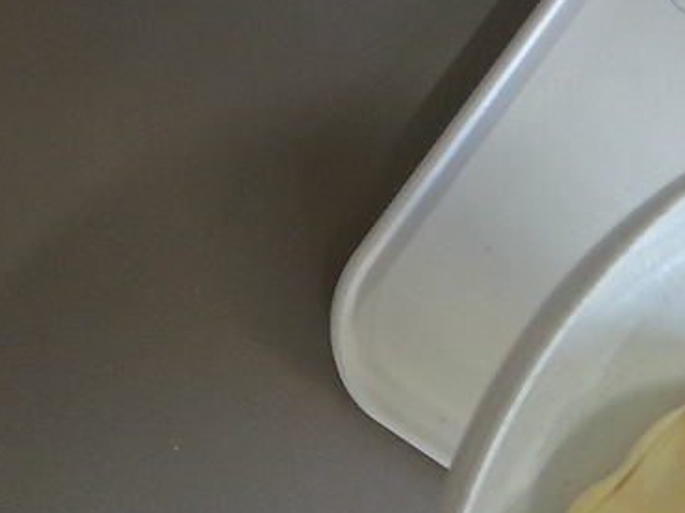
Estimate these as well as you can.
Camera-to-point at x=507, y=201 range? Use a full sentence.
The camera is separated from the point at x=507, y=201 by 0.265 meters.
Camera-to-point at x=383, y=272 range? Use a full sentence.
The camera is separated from the point at x=383, y=272 by 0.258 meters.
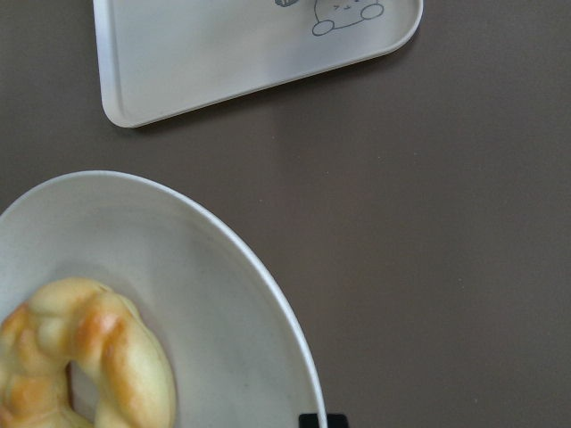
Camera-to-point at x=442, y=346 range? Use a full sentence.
The camera is separated from the point at x=442, y=346 by 0.299 meters.
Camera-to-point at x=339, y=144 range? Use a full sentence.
The camera is separated from the point at x=339, y=144 by 0.334 meters.
